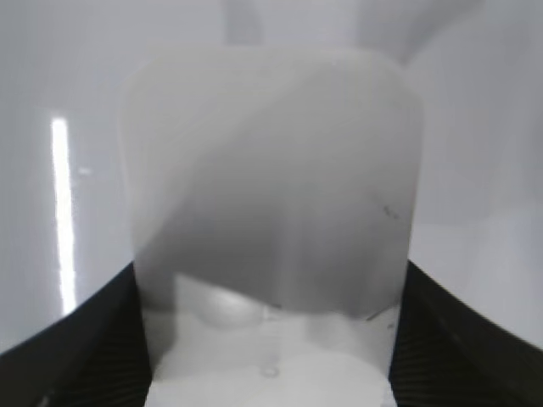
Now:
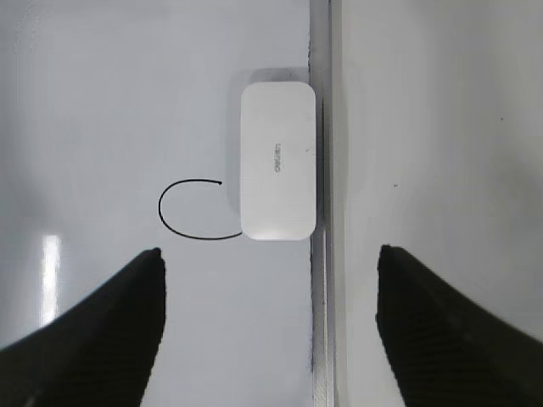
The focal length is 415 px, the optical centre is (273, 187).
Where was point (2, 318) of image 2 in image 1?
out of view
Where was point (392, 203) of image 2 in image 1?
out of view
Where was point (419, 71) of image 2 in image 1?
out of view
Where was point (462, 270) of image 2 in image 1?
out of view
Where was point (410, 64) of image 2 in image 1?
out of view
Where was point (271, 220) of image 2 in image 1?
out of view
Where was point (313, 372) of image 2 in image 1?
out of view
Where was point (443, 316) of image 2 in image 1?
on the gripper
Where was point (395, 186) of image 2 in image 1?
out of view
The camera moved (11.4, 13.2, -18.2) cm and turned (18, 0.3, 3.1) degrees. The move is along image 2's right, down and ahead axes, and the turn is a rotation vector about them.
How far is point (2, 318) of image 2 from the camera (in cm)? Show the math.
Match in image 1: out of view, so can't triangulate
Depth by eye ≈ 37.3 cm
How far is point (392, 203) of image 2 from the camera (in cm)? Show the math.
Match in image 1: out of view, so can't triangulate
Depth by eye ≈ 36.0 cm
